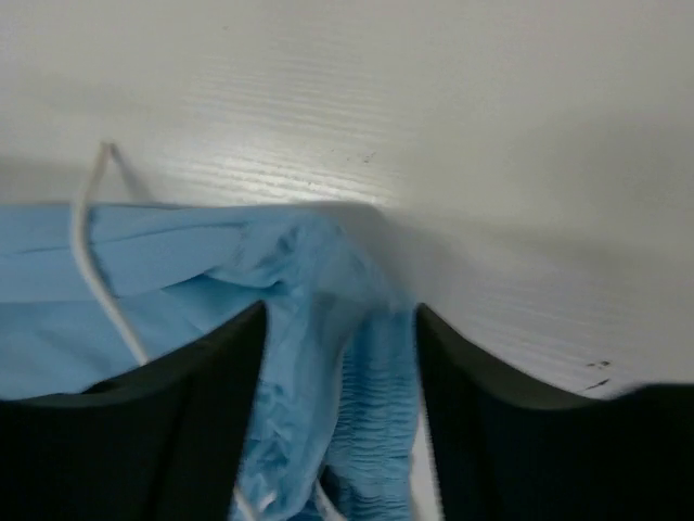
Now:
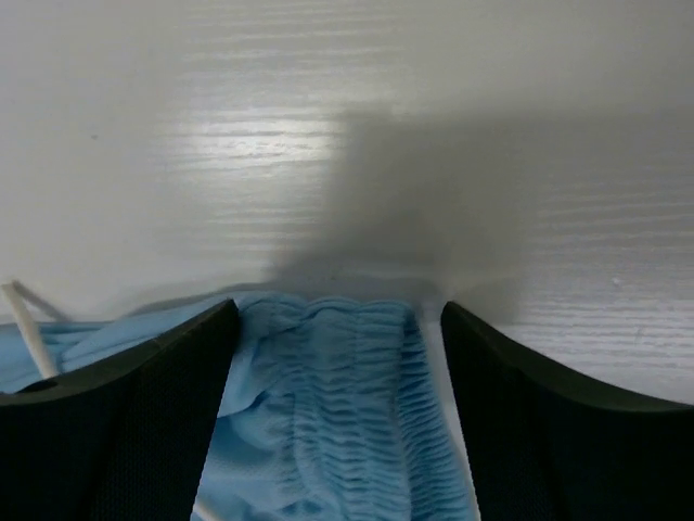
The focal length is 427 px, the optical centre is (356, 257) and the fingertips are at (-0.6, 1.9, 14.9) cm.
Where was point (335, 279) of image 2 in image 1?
[367, 163]
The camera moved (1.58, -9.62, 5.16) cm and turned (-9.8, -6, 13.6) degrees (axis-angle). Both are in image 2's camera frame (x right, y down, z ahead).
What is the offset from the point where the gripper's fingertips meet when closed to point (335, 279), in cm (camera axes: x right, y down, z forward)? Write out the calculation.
Same point in image 1: (367, 163)
Lens distortion: small
Without the rotation = (367, 163) rotated by (9.8, 6, -13.6) degrees = (381, 77)
Disparity in y = 77 − 279 = -202 px
Pixels from centre = 77 − 257 = -180 px
Depth = (focal length × move down − pixels from centre × move ahead) ÷ disparity = (427 × (-9.62) − (-180) × 5.16) ÷ (-202) = (-4107.74 − (-928.8)) ÷ (-202) = -3178.94 ÷ (-202) = 15.7 cm
Right of the camera = (x − centre x) × depth ÷ focal length = (335 − 356) × 15.7 ÷ 427 = -0.8 cm
Down from the camera = (y − centre y) × depth ÷ focal length = (279 − 257) × 15.7 ÷ 427 = 0.8 cm
From the fingertips = (right, down, depth) − fingertips = (-0.8, 0.8, 15.7) − (-0.6, 1.9, 14.9) = (-0.2, -1.1, 0.8) cm
Would closing now pinch that exact spot? maybe
